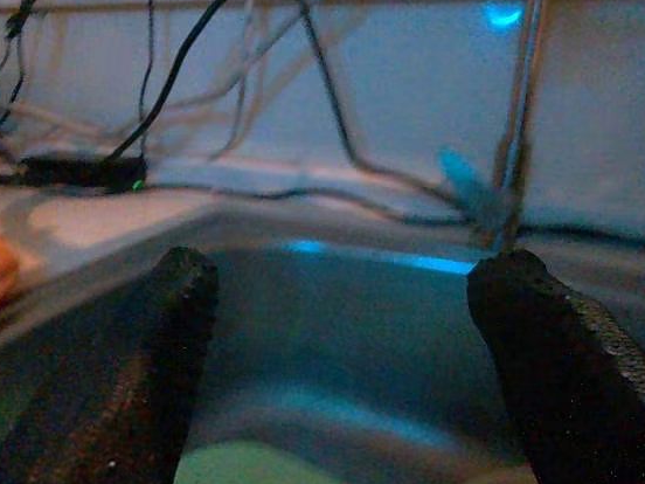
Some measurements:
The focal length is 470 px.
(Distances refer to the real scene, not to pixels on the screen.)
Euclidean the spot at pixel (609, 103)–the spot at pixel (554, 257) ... 128 millimeters
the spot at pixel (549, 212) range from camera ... 406 millimeters
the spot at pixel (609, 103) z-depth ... 365 millimeters
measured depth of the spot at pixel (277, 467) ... 368 millimeters
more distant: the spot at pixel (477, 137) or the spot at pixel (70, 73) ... The spot at pixel (70, 73)
